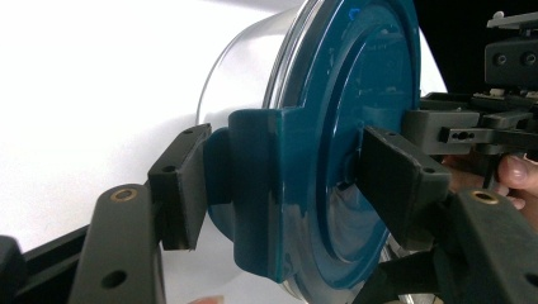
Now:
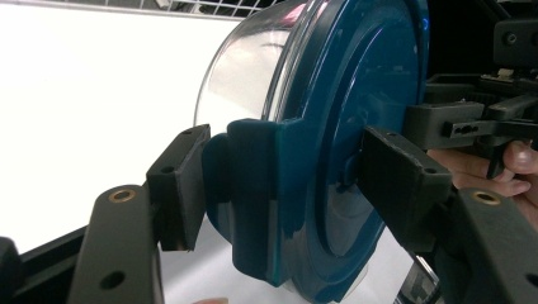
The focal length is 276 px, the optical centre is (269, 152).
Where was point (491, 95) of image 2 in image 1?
moved
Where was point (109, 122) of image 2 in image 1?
out of view
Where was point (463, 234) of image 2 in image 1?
on the gripper
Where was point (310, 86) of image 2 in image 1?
moved
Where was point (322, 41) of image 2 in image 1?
moved
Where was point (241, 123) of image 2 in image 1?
moved
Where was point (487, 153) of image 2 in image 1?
moved
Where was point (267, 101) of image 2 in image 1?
moved
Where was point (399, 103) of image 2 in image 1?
moved
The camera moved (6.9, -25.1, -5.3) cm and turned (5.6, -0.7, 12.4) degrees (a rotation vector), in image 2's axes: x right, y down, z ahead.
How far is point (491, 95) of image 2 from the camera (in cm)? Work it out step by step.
Same point in image 1: it moved, so can't triangulate
Estimated depth ≈ 18.6 cm
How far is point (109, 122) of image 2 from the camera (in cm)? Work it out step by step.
Same point in image 1: out of view, so can't triangulate
Estimated depth ≈ 35.2 cm
